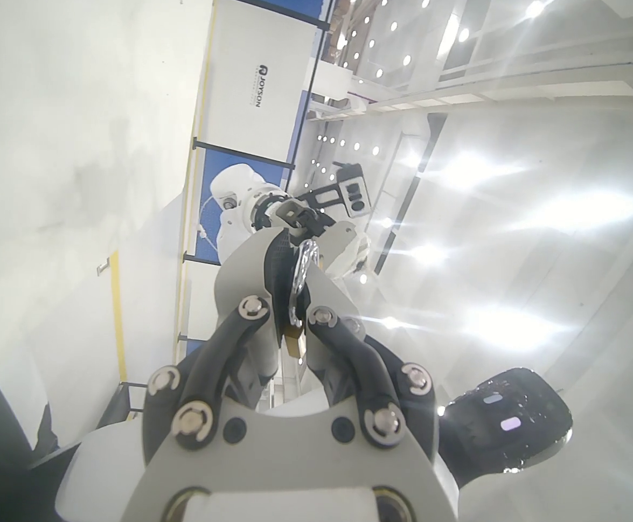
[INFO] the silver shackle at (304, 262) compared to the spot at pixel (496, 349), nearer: the silver shackle at (304, 262)
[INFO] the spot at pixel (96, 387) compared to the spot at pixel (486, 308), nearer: the spot at pixel (96, 387)
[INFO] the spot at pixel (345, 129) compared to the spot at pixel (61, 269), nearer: the spot at pixel (61, 269)
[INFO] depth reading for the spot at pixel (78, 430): 1.4 m
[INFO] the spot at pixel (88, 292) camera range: 1.3 m
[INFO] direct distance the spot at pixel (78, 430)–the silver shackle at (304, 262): 2.2 m
